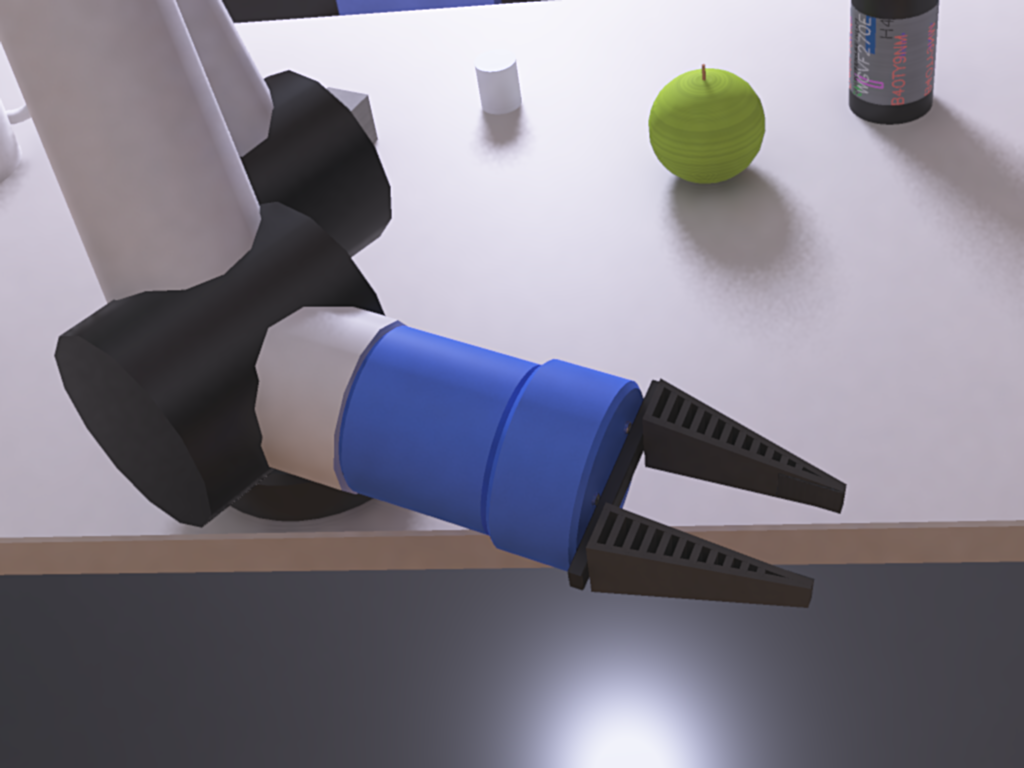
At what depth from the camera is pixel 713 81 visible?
0.932 metres

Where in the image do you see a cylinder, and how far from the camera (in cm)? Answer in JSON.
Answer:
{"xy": [498, 81], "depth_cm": 104.4}

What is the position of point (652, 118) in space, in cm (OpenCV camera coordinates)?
(8.7, -16.5, 94.7)

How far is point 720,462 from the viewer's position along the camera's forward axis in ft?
1.924

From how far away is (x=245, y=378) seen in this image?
1.949ft

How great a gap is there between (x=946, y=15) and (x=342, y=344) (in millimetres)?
661

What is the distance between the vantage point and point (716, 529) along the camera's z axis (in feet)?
2.483

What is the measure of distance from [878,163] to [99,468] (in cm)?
50.9

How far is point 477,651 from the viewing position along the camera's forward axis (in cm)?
158.6

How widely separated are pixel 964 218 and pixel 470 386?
1.472ft

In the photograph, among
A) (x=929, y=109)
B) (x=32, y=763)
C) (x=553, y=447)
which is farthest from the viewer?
(x=32, y=763)

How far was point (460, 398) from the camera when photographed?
1.891 ft

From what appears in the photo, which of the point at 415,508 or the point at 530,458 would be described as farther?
the point at 415,508

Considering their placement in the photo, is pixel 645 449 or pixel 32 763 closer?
pixel 645 449

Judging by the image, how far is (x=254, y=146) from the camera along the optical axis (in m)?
0.696

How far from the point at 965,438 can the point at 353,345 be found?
349 mm

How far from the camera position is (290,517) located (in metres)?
0.790

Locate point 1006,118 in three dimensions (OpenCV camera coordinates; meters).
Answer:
(0.317, -0.170, 0.980)
